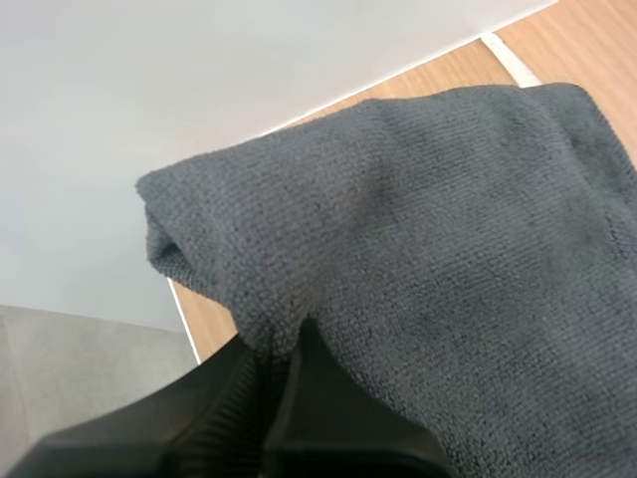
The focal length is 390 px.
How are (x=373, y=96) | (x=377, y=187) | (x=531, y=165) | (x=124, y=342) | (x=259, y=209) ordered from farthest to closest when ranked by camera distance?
(x=124, y=342) → (x=373, y=96) → (x=531, y=165) → (x=377, y=187) → (x=259, y=209)

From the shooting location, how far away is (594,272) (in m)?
0.158

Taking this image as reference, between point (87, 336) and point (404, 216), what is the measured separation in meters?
0.940

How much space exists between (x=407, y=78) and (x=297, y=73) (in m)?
0.069

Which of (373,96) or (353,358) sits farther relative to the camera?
(373,96)

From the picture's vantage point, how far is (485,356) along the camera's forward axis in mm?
141

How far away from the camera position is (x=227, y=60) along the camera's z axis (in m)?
0.167

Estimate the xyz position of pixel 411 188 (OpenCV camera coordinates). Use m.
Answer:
(0.034, -0.019, 0.154)

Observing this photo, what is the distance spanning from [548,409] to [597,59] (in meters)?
0.192

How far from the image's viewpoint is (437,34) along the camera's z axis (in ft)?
0.673

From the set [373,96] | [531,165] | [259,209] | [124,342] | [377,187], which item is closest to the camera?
[259,209]

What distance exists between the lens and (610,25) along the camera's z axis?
21.8 centimetres

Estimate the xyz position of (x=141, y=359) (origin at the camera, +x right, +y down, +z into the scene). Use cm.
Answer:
(-40.0, 27.0, 84.0)

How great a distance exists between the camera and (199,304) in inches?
7.42

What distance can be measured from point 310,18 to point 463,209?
0.344ft

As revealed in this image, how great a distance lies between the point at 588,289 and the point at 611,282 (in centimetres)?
1.2

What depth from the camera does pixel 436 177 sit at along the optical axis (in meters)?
0.159

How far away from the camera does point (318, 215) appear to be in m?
0.119

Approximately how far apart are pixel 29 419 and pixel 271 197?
1.017m

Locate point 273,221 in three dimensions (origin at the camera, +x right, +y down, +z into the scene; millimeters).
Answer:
(-15, -4, 111)

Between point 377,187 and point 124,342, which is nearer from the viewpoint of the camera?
point 377,187

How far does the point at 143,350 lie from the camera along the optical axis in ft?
2.774

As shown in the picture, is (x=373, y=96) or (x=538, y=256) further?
(x=373, y=96)
